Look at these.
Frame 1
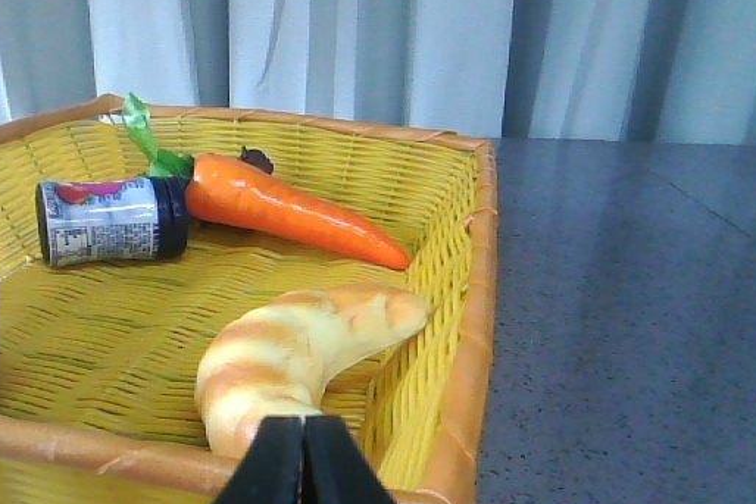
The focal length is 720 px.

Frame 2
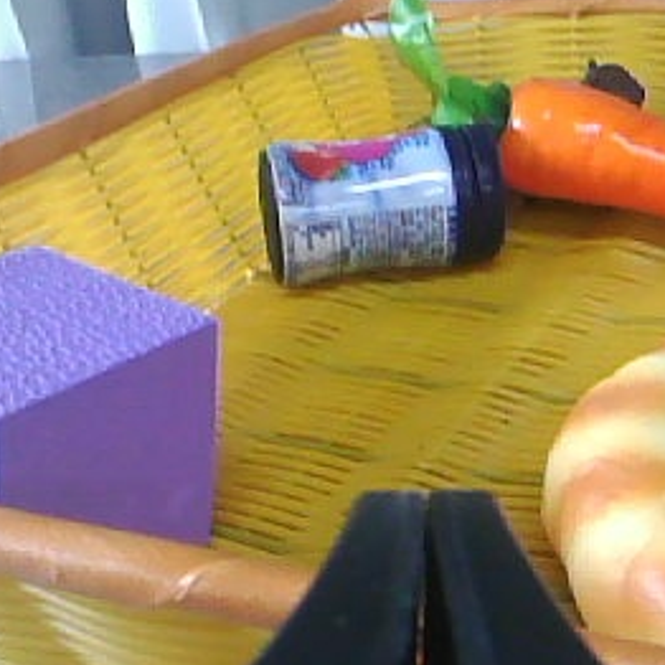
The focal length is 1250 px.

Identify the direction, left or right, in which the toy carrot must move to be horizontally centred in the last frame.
left
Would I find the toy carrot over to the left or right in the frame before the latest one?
left
